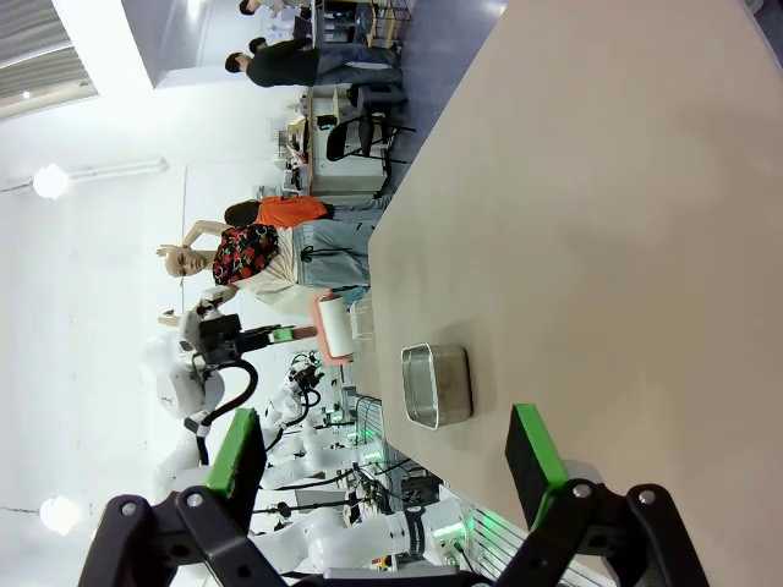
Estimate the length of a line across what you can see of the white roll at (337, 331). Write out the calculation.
Real size ≈ 9.7 cm
Edges: (330, 300), (343, 355)
Size in pixels = √((343 − 330)² + (355 − 300)²) = 57 px
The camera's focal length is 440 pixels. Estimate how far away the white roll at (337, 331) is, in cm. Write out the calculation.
Distance from the camera = focal length × real size ÷ size in pixels = 440 × 9.7 ÷ 57 = 74.9 cm
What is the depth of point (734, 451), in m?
0.21
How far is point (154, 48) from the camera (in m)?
3.29
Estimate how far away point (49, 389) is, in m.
3.89
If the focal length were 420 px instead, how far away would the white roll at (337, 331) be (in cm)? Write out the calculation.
Distance from the camera = focal length × real size ÷ size in pixels = 420 × 9.7 ÷ 57 = 71.5 cm
